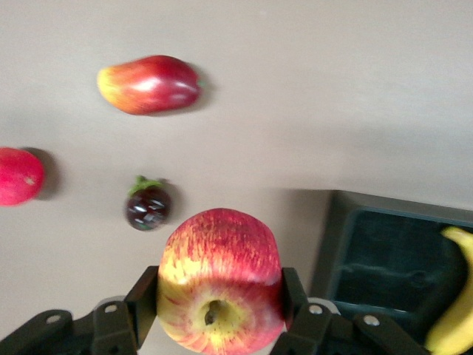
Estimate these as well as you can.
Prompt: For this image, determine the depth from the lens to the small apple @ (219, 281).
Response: Estimated at 13.2 centimeters.

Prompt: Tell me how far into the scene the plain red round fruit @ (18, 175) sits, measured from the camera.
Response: About 35.1 centimeters from the camera.

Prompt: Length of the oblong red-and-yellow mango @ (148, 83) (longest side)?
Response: My estimate is 11.3 centimeters.

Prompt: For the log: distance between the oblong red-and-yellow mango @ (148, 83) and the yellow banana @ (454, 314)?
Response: Approximately 50.4 centimeters.

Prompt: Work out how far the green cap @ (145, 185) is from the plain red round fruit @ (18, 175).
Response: Just about 15.2 centimeters.

